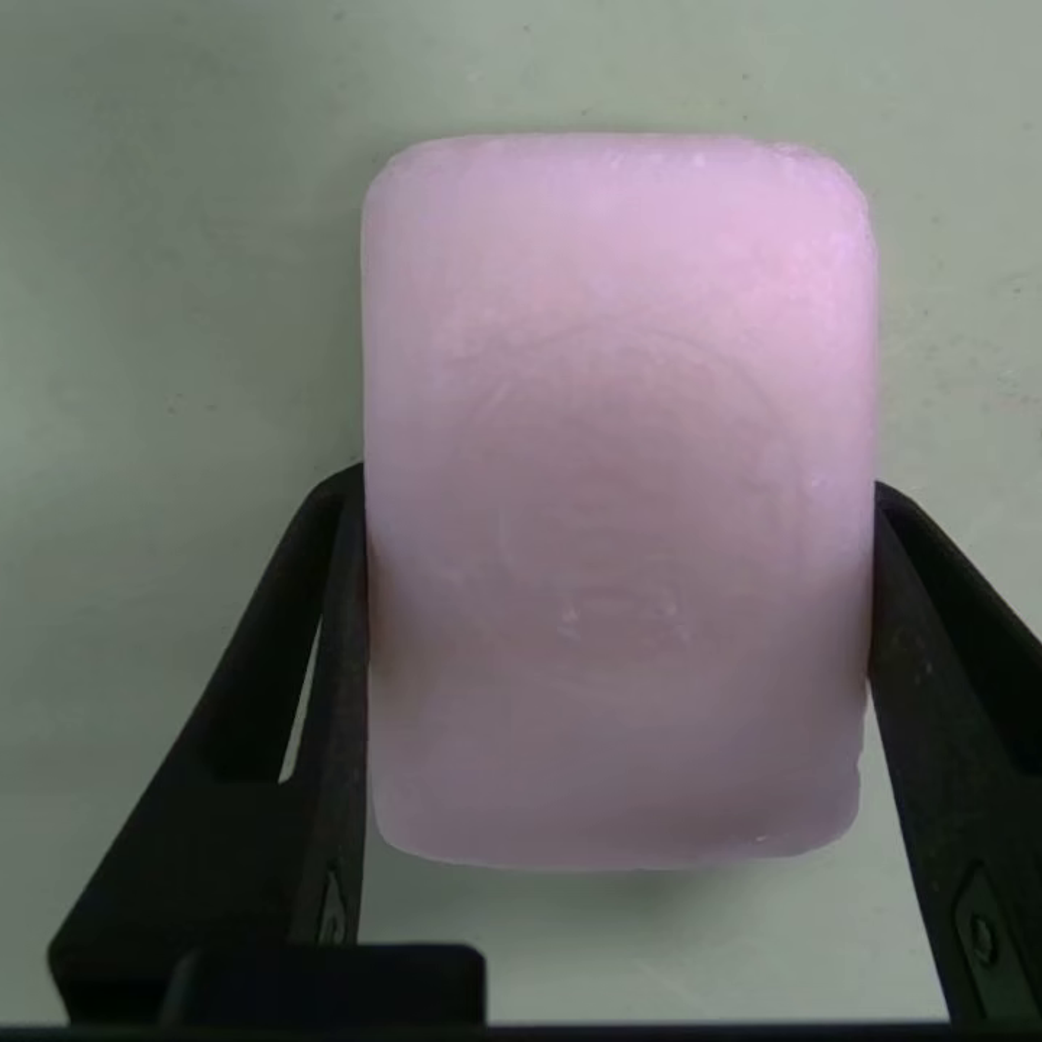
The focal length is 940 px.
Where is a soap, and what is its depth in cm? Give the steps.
Position in the image: (621, 277)
Opposite edges: (619, 135), (619, 869)
Span in the image = 869 - 135 = 734 px
Real span ≈ 9.0 cm
Distance from the camera = focal length · real span / span in the image = 940 · 9.0 / 734 = 11.5 cm
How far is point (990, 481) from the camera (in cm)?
13.3
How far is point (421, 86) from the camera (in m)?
0.129
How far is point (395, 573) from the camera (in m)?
0.115
